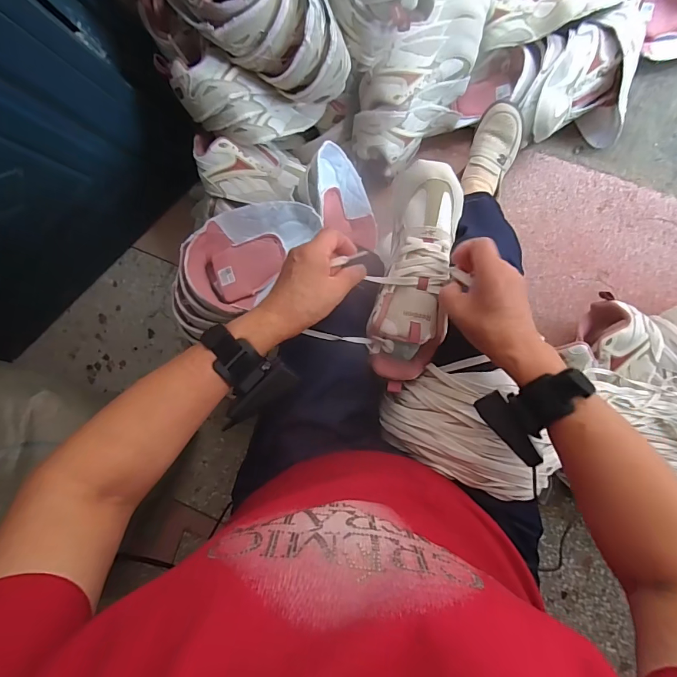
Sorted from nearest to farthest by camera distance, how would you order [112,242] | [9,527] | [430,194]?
[9,527], [430,194], [112,242]

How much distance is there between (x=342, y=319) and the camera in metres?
0.48

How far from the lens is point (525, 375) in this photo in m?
0.34

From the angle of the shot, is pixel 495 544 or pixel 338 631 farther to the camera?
pixel 495 544

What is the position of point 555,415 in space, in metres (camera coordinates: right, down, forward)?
(0.174, 0.062, 0.327)

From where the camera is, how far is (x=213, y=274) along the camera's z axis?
672mm

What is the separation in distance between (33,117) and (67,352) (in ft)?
2.00

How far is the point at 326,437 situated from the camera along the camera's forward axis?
0.47 metres

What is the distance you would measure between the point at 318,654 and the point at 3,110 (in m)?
0.76

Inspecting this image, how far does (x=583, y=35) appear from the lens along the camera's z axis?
2.535 feet

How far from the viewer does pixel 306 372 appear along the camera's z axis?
456 millimetres

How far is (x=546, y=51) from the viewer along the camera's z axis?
0.78 m

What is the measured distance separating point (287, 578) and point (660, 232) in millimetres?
1015

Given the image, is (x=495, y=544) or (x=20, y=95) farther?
(x=20, y=95)

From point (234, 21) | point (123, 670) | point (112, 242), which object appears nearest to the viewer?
point (123, 670)

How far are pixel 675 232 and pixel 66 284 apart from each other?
1372 mm

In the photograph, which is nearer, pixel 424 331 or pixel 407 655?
pixel 407 655

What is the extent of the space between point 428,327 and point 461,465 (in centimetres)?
14.8

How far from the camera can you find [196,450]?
1.00 metres

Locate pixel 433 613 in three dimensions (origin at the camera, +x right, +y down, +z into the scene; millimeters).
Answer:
(45, 129, 192)

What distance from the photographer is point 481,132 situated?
2.575 feet

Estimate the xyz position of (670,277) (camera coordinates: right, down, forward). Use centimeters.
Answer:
(69.4, -12.8, 85.3)

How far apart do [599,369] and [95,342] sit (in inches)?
44.47
